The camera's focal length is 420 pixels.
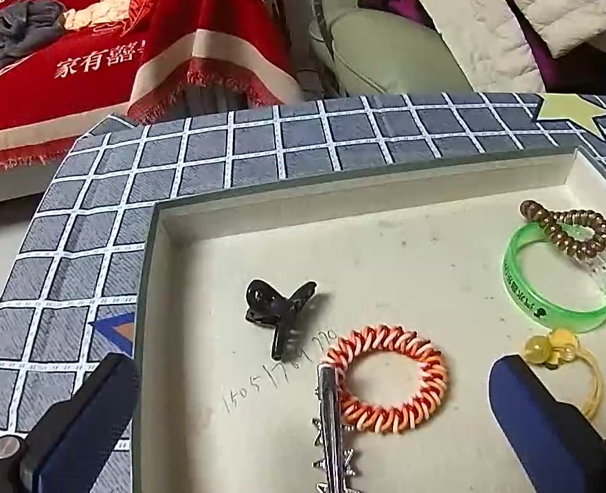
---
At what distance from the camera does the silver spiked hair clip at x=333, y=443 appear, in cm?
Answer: 15.7 centimeters
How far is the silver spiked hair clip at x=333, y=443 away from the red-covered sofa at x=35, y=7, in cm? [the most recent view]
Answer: 139.0 centimeters
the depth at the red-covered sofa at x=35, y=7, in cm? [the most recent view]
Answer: 94.1 centimeters
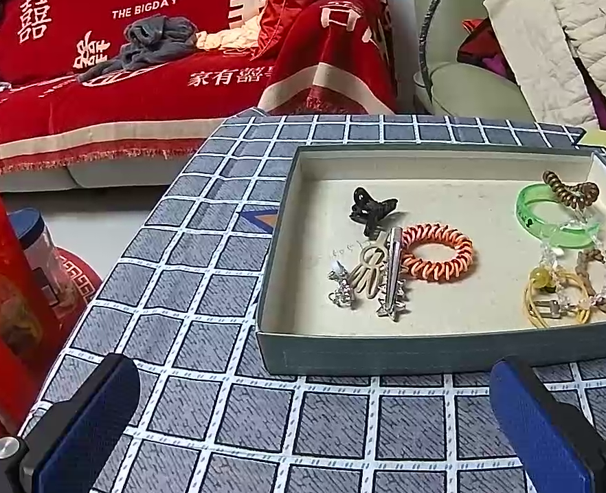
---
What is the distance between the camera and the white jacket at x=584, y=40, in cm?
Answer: 57.1 centimeters
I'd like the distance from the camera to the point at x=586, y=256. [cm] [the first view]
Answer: 20.5 centimeters
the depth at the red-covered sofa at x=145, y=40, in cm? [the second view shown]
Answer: 120.7 centimeters
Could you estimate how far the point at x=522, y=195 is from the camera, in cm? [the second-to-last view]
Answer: 26.6 centimeters
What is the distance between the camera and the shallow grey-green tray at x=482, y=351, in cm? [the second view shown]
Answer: 19.7 centimeters
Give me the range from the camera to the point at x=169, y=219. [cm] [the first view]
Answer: 23.8 centimeters
